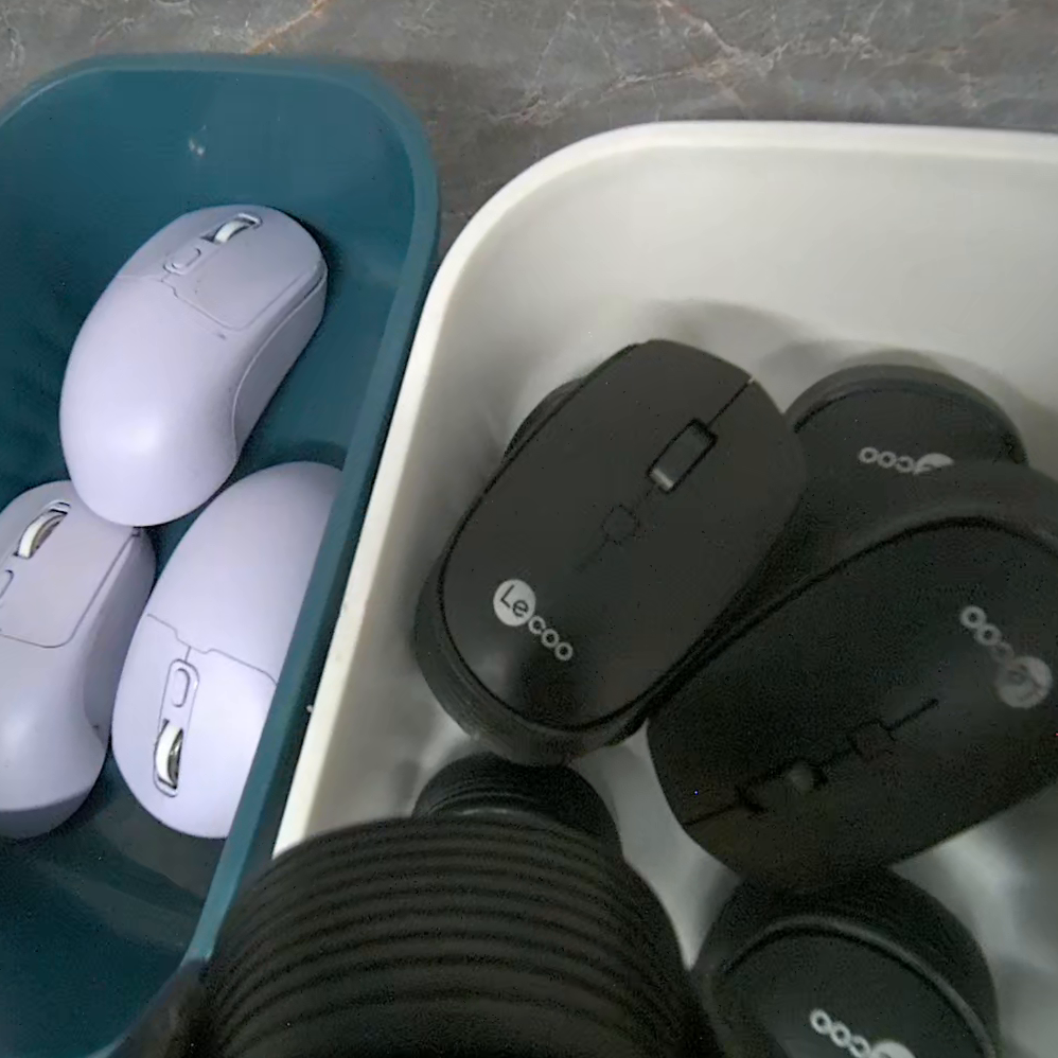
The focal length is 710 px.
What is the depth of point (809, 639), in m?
0.14
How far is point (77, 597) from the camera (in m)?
0.22
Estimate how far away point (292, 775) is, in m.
0.15
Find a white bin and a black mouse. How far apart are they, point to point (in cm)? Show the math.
White bin: at (1051, 266), depth ≈ 14.5 cm
Black mouse: at (627, 518), depth ≈ 14.8 cm
Offset across the image ≈ 9.8 cm
Depth offset = 14.8 - 14.5 = 0.3 cm
Total distance = √(offset across the image² + depth offset²) = √(9.8² + 0.3²) = 9.8 cm
